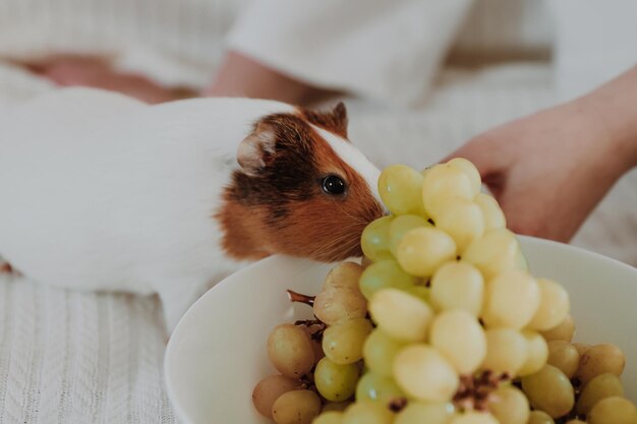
Prompt: If I'm looking through this camera, how far away is the spot at pixel (424, 319)?
Response: 38.1 cm

Prompt: How much extra distance from the camera does the spot at pixel (352, 180) have compared with the spot at pixel (360, 331)?
Response: 10.9 cm

Prompt: Estimate how far from the lens the spot at pixel (552, 307) is.
Response: 40.0 cm

Prompt: Distance between the pale yellow grape seen at (459, 340) and the spot at pixel (424, 319) please
Response: 1.8 cm

Prompt: Estimate, in the real 3D scene, the distance from the spot at pixel (552, 307) to the spot at pixel (352, 180).
Response: 16.0 cm

